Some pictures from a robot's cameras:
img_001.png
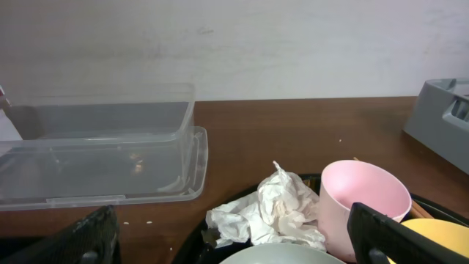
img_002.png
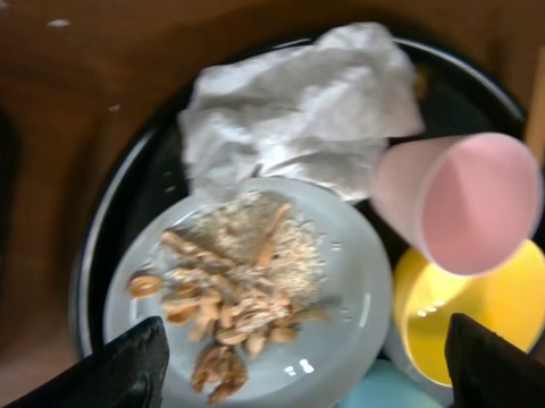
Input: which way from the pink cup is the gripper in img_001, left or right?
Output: Left.
